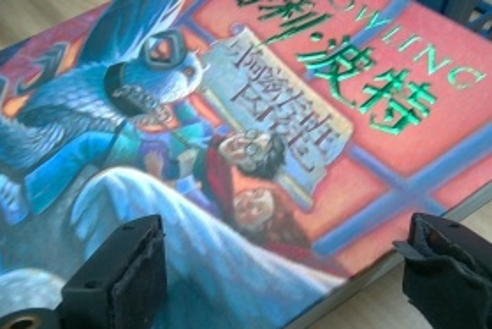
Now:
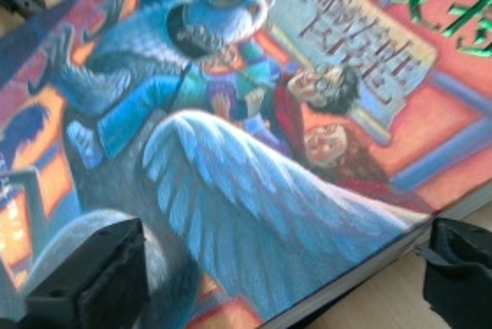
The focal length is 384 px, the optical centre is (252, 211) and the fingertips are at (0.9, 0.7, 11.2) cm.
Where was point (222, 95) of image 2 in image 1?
[155, 154]
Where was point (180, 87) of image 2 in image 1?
[113, 144]
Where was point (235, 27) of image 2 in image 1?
[171, 88]
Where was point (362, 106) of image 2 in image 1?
[288, 172]
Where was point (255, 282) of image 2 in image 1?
out of view
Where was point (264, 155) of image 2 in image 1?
[195, 216]
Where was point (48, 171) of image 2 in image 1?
out of view
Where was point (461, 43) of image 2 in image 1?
[373, 119]
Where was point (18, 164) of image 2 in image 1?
out of view
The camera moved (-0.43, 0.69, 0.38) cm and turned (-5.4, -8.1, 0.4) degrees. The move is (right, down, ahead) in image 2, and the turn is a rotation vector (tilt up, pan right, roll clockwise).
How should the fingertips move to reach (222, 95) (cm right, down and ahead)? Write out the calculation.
Match in image 1: (155, 154)
Lens distortion: small
With the camera's turn undone = (155, 154) rotated by (5.4, 8.1, -0.4) degrees = (209, 119)
Shift in y = 119 − 95 = 24 px
Pixels from centre = 119 − 211 = -92 px
Depth = (focal length × move down − pixels from centre × move ahead) / shift = (384 × 0.69 − (-92) × 0.38) / 24 = (264.96 − (-34.96)) / 24 = 299.92 / 24 = 12.5 cm
Right of the camera = (x − centre x) × depth / focal length = (222 − 252) × 12.5 / 384 = -1.0 cm
Down from the camera = (y − centre y) × depth / focal length = (95 − 211) × 12.5 / 384 = -3.8 cm
Offset = (right, down, depth) − fingertips = (-1.0, -3.8, 12.5) − (0.9, 0.7, 11.2) = (-1.9, -4.5, 1.3) cm
Would closing now pinch that exact spot? no
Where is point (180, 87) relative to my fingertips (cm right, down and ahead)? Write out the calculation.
Match in image 1: (113, 144)
Lens distortion: small
With the camera's turn undone = (113, 144) rotated by (5.4, 8.1, -0.4) degrees = (169, 110)
Shift in y = 110 − 87 = 23 px
Pixels from centre = 110 − 211 = -101 px
Depth = (focal length × move down − pixels from centre × move ahead) / shift = (384 × 0.69 − (-101) × 0.38) / 23 = (264.96 − (-38.38)) / 23 = 303.34 / 23 = 13.2 cm
Right of the camera = (x − centre x) × depth / focal length = (180 − 252) × 13.2 / 384 = -2.5 cm
Down from the camera = (y − centre y) × depth / focal length = (87 − 211) × 13.2 / 384 = -4.3 cm
Offset = (right, down, depth) − fingertips = (-2.5, -4.3, 13.2) − (0.9, 0.7, 11.2) = (-3.4, -5.0, 2.0) cm
Would closing now pinch that exact spot? no
